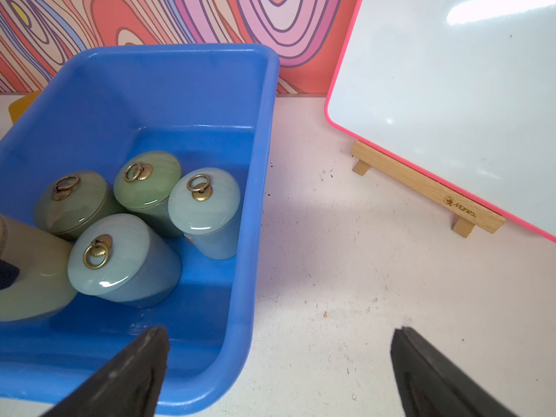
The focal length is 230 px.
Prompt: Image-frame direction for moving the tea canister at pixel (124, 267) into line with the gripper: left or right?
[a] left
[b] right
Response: b

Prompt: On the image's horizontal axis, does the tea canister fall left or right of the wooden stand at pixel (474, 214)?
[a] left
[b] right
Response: a

